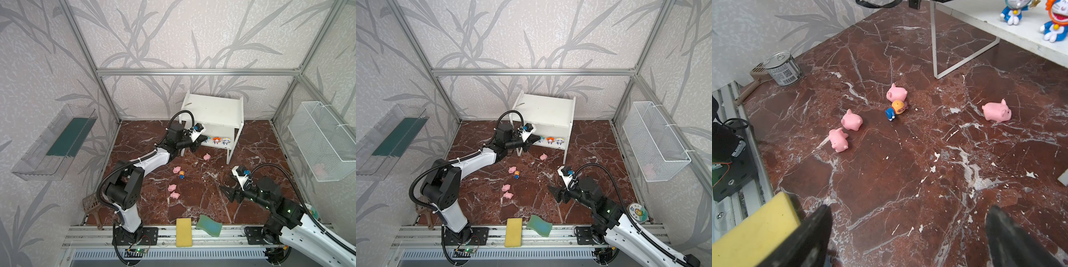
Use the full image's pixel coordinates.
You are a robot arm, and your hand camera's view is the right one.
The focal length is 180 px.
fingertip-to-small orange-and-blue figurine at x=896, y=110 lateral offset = Left by 1.5 cm
